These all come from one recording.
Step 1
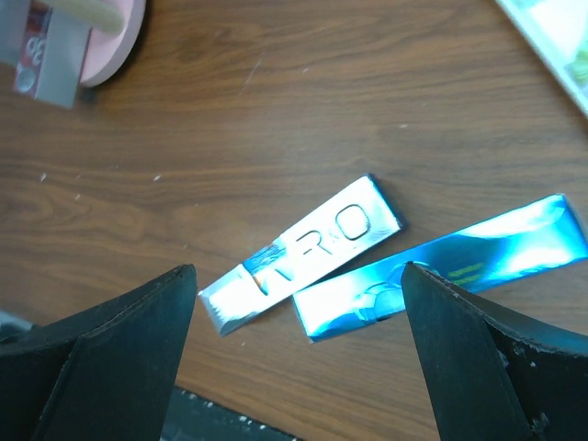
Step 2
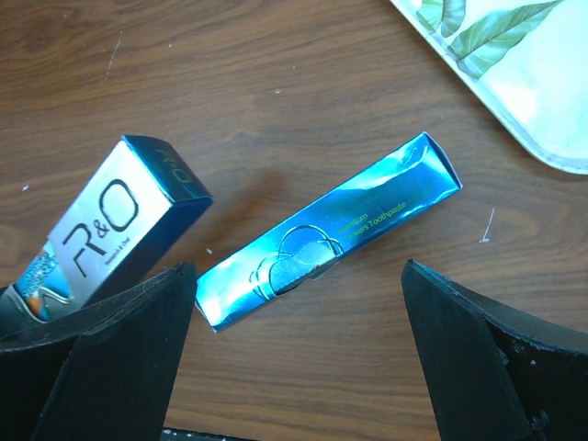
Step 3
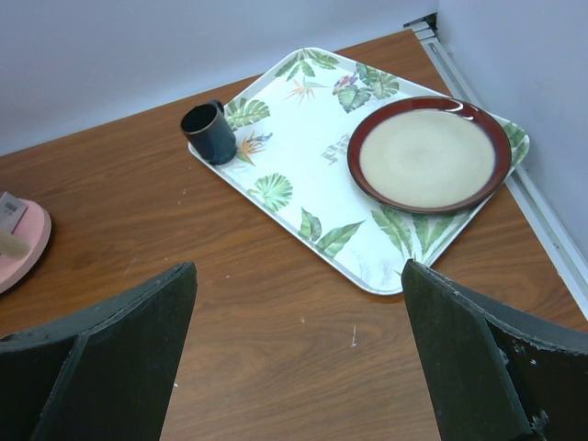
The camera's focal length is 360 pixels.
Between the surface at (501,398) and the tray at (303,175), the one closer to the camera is the surface at (501,398).
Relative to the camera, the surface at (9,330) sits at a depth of 20.1 in.
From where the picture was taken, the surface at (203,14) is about 24.7 in away.
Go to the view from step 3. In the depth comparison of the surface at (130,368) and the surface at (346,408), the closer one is the surface at (130,368).
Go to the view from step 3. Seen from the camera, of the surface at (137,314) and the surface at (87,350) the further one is the surface at (137,314).
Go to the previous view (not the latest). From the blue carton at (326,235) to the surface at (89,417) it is 6.4 in.
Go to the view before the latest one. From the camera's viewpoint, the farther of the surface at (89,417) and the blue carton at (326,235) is the blue carton at (326,235).
